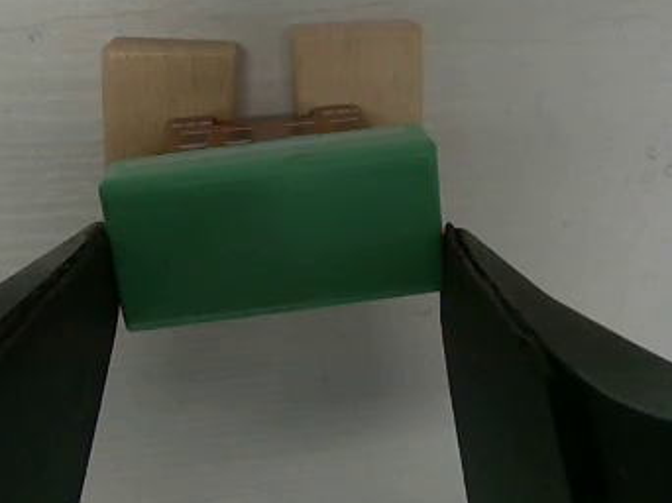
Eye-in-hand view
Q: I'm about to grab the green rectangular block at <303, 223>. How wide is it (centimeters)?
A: 3.1 cm
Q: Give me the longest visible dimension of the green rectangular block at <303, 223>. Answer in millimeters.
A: 59 mm
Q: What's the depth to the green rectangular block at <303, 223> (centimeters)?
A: 13.9 cm
